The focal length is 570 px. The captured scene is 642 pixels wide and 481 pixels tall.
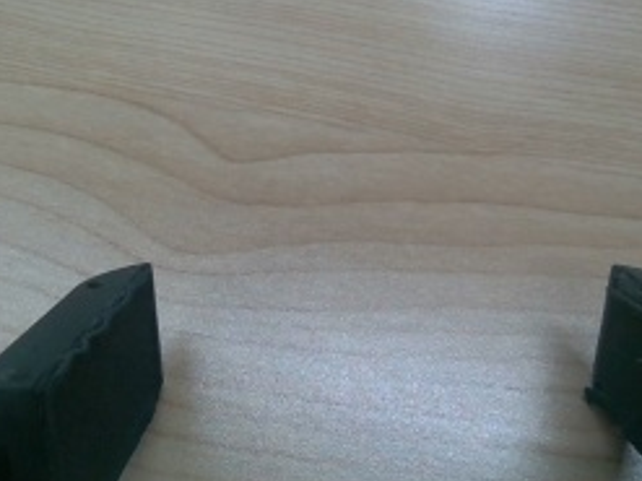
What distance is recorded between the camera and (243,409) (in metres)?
0.099

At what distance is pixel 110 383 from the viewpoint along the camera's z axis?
73 mm

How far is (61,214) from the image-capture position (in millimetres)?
121

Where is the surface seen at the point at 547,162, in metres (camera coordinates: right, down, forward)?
(0.051, -0.017, 0.127)

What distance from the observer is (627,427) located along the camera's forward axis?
8.2cm

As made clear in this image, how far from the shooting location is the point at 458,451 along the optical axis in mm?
95

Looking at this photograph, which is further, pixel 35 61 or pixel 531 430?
pixel 35 61

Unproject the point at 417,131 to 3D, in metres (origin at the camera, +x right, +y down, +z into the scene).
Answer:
(0.022, -0.025, 0.132)

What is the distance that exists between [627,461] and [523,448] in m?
0.018

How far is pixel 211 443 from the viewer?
9.6 cm

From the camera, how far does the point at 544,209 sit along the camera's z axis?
121mm

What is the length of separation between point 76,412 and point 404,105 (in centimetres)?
10.1

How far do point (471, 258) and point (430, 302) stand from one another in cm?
1.4

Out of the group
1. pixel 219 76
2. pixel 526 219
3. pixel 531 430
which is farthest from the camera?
pixel 219 76

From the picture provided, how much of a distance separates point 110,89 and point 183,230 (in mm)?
46

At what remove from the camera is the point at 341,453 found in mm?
95

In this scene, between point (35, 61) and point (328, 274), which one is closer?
point (328, 274)

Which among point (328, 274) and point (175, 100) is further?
point (175, 100)

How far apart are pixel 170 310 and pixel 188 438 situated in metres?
0.025

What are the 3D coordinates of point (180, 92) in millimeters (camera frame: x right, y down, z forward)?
(-34, -36, 139)

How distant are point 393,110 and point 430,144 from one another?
0.042 ft

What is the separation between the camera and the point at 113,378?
2.91 inches

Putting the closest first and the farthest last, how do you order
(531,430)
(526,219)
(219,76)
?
(531,430) → (526,219) → (219,76)
